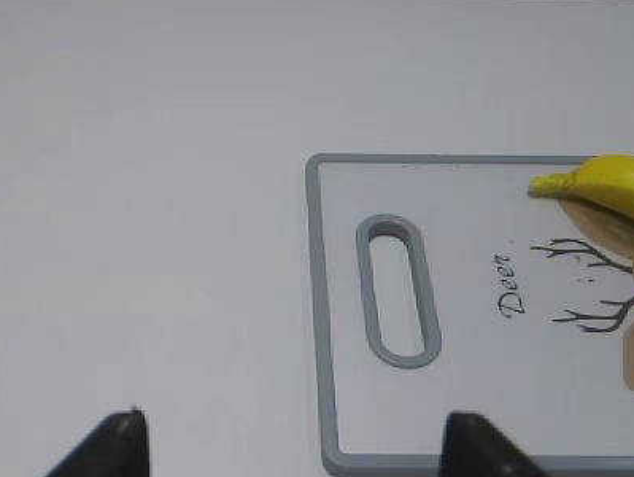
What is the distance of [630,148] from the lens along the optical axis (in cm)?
55.3

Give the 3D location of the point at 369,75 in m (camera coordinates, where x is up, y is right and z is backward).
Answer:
(0.124, 0.040, -0.603)

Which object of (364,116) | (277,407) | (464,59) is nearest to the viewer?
(277,407)

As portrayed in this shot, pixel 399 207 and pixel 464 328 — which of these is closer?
pixel 464 328

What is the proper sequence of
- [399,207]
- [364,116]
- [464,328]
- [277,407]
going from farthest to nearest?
[364,116]
[399,207]
[464,328]
[277,407]

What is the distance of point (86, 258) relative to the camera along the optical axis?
459mm

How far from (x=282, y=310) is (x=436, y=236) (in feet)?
0.359

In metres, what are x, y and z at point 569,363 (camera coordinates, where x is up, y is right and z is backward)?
(-0.066, 0.133, -0.420)

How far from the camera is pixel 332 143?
0.543 meters

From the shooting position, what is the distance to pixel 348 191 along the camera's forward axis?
504 mm

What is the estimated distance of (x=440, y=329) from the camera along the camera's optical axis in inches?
16.90

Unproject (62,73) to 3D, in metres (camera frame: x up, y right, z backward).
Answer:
(0.124, -0.192, -0.587)

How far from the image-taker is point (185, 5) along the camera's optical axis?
2.177ft

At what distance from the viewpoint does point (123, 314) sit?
1.413ft

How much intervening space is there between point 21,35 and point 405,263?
1.221 feet

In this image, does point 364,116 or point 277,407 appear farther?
point 364,116

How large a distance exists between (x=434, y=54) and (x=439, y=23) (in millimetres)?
47

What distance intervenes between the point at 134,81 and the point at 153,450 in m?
0.310

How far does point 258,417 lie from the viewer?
39.0 centimetres

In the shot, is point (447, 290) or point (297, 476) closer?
point (297, 476)

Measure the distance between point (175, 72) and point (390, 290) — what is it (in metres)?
0.260

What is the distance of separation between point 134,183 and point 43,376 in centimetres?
15.3

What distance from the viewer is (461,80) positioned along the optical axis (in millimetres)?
603
